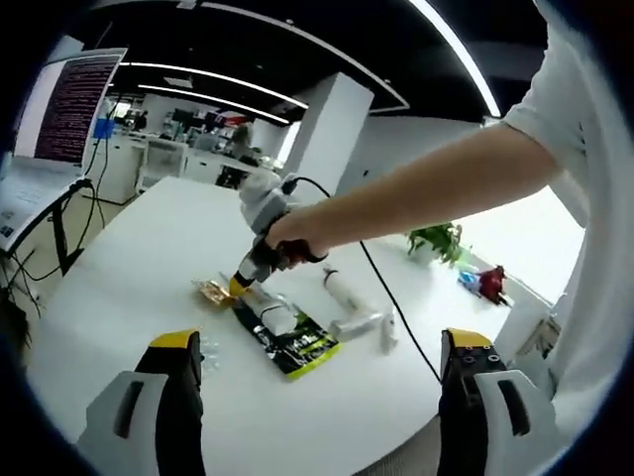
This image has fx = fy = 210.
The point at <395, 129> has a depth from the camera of 125 inches.
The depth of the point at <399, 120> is 122 inches.
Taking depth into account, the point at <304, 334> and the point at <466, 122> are 128 inches apart.
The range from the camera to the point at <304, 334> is 12 inches.
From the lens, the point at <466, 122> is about 83 inches away.
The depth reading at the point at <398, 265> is 35 inches.
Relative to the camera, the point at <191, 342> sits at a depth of 3 inches.
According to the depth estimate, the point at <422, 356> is 13 inches from the camera.
